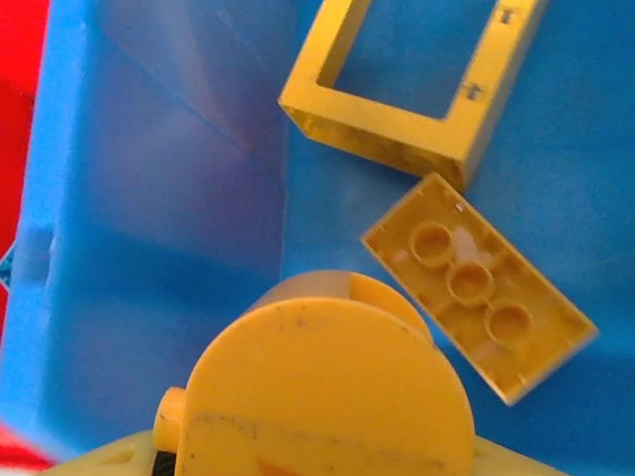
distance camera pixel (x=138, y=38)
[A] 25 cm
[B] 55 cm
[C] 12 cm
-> [C]
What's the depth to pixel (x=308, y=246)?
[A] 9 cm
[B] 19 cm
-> [B]
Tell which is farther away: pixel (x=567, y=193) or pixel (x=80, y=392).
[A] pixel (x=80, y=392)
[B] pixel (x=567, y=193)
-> [B]
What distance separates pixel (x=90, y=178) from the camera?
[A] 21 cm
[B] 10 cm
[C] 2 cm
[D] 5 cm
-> [B]
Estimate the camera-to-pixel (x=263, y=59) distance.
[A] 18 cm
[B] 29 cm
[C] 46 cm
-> [A]
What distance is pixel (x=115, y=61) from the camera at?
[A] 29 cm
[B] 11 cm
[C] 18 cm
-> [B]
